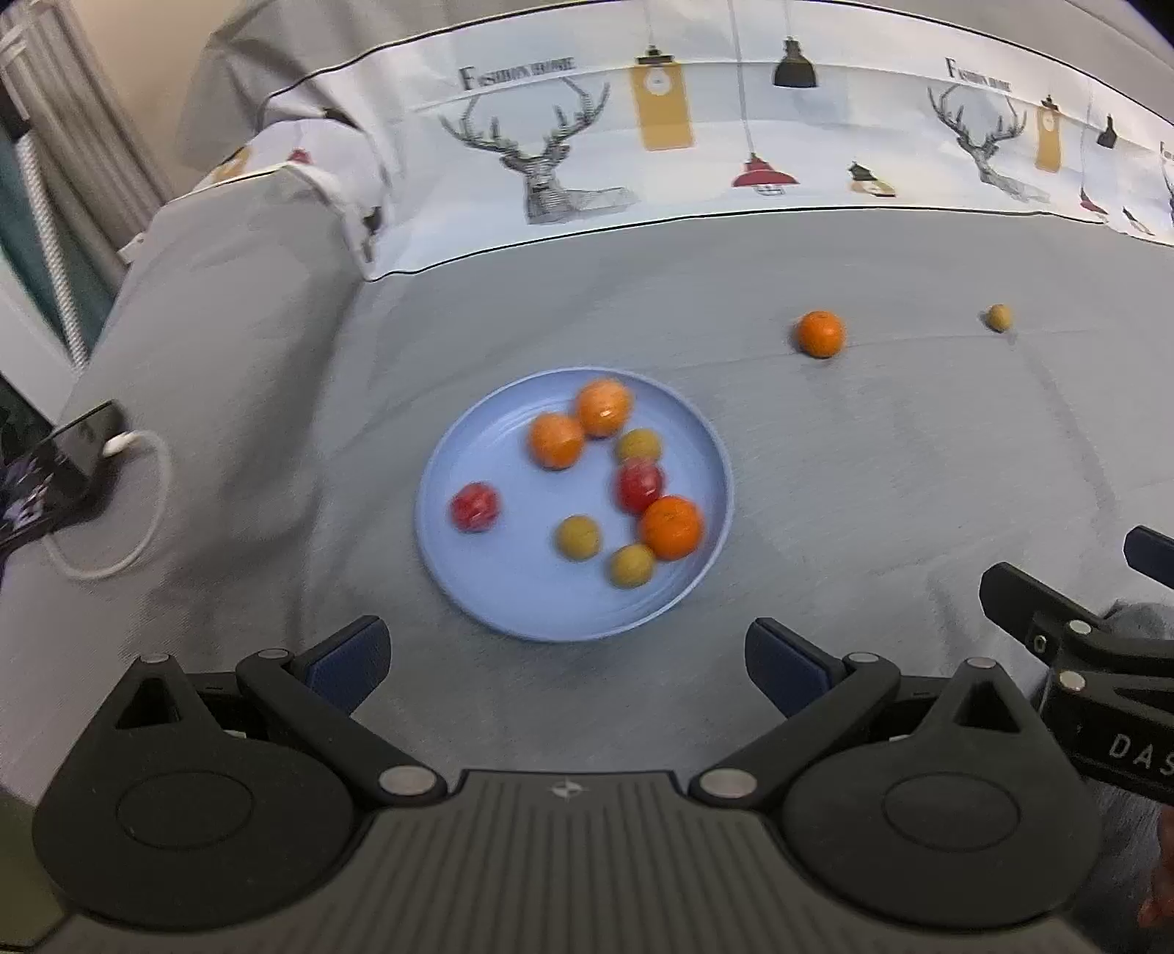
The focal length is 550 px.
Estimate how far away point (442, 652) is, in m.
0.316
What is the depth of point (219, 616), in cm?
25.7
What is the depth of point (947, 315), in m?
0.399
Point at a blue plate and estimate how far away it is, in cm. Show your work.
Pixel: (507, 574)
Opposite edges: (416, 504), (732, 504)
Size in pixels = 732 - 416 = 316 px
Actual size ≈ 20.0 cm
Distance from the camera = focal length · actual size / size in pixels = 550 · 20.0 / 316 = 34.8 cm
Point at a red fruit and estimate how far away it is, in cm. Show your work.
Pixel: (637, 481)
Opposite edges: (617, 504), (656, 465)
Size in pixels = √((656 - 617)² + (504 - 465)²) = 55 px
Actual size ≈ 3.4 cm
Distance from the camera = focal length · actual size / size in pixels = 550 · 3.4 / 55 = 34.0 cm
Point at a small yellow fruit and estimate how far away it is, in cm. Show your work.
Pixel: (633, 564)
Opposite edges: (609, 566), (654, 566)
Size in pixels = 654 - 609 = 45 px
Actual size ≈ 2.6 cm
Distance from the camera = focal length · actual size / size in pixels = 550 · 2.6 / 45 = 31.8 cm
